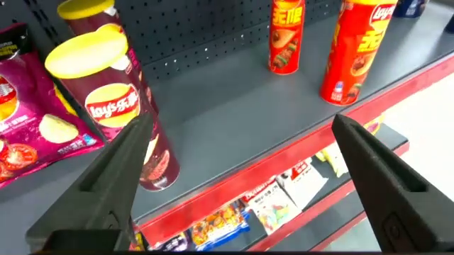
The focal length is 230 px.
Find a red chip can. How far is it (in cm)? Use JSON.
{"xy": [366, 14], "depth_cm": 31.4}
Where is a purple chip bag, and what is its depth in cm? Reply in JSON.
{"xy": [46, 135], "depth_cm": 35.7}
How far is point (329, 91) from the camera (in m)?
0.41
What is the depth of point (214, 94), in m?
0.48
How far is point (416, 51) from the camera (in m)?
0.50
